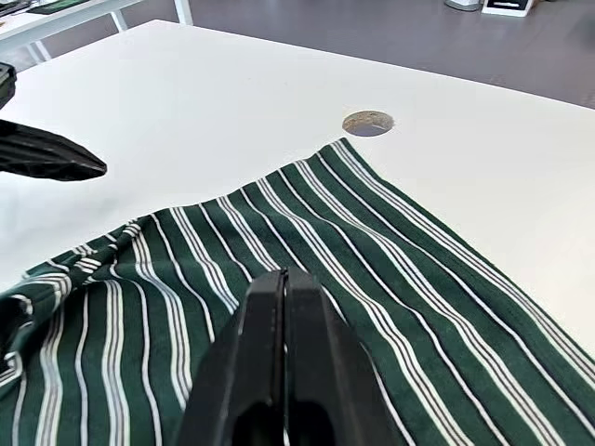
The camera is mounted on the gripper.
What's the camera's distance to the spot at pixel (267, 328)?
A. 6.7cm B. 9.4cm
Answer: A
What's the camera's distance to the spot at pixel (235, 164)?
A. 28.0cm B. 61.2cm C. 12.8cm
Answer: A
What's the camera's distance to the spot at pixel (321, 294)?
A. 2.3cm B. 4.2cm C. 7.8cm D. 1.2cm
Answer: C
